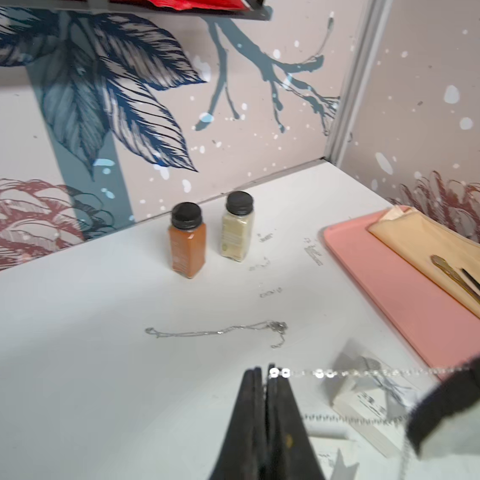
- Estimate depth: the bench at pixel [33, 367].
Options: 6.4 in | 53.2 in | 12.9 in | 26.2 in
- 12.9 in
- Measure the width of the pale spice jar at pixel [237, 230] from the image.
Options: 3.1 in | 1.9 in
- 1.9 in
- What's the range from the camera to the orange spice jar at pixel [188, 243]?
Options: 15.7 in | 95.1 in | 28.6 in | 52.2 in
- 15.7 in
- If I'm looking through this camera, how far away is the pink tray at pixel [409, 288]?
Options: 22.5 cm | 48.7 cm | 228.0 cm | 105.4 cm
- 48.7 cm
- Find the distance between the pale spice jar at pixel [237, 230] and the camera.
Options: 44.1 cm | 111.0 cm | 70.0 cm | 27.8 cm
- 44.1 cm
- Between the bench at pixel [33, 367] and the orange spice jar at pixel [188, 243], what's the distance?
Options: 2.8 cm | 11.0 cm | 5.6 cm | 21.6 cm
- 21.6 cm
